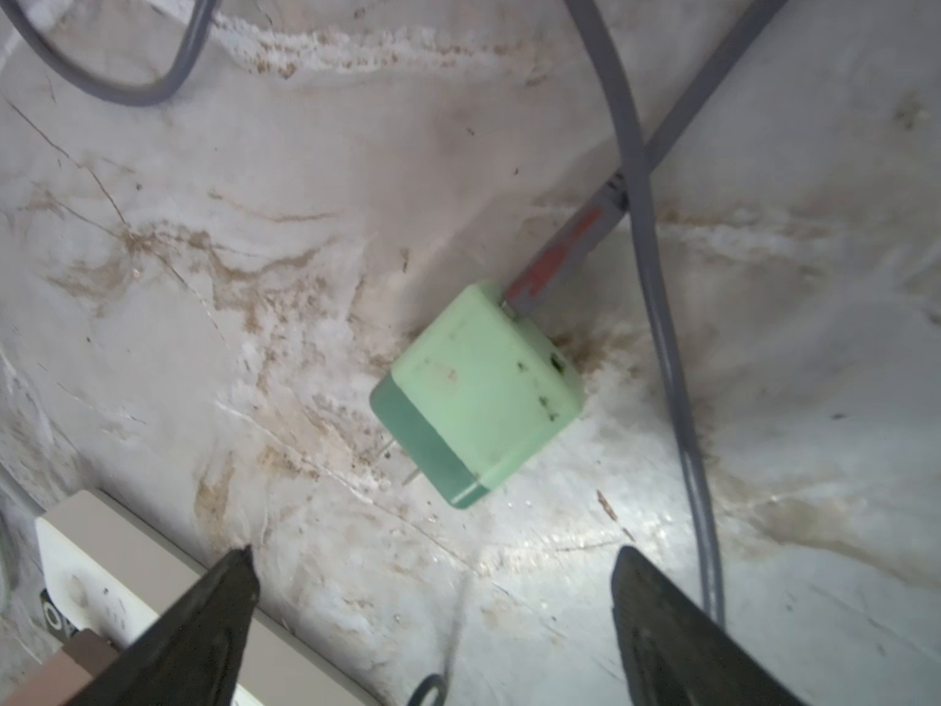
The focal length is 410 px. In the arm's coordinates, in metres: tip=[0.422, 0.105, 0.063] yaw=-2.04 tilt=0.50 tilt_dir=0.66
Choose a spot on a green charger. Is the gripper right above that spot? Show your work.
Green charger: at (480, 394)
Going straight down, the gripper lands at: (466, 520)
Gap right in the picture ≈ 0.003 m
Gap up in the picture ≈ 0.034 m
Picture right, in the arm's axes = (cos(yaw), sin(yaw)) = (cos(-2.04), sin(-2.04)) = (-0.452, -0.892)
Picture up, in the arm's axes = (-sin(yaw), cos(yaw)) = (0.892, -0.452)
Move = gap right · picture right + gap up · picture up = 0.003 · (-0.452, -0.892) + 0.034 · (0.892, -0.452) = (0.029, -0.018) m
New position = tip + move = (0.422, 0.105) + (0.029, -0.018) = (0.451, 0.087) m
Length of the move = √(0.029² + (-0.018)²) = 0.034 m
Lined up (within 0.02 m)? 0.034 ≥ 0.02, so no
